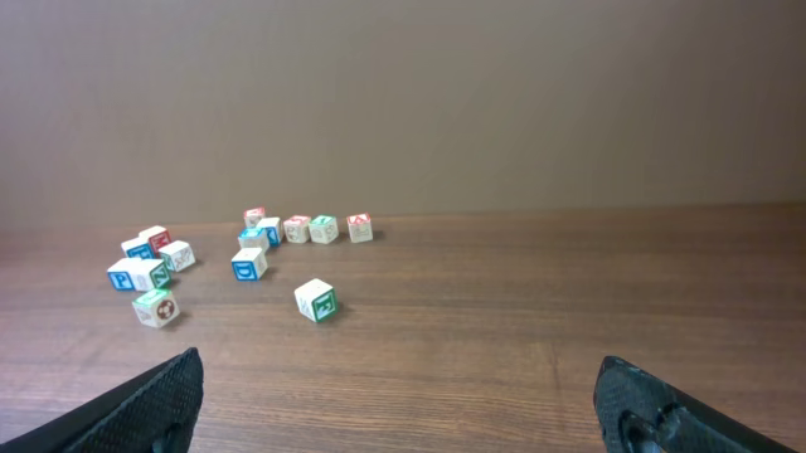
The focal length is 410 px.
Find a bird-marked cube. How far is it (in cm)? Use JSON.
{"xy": [249, 264], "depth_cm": 50.6}
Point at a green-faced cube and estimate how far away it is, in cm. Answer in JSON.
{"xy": [149, 274], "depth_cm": 50.2}
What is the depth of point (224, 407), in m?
0.335
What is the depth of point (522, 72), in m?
0.544
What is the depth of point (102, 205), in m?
0.722
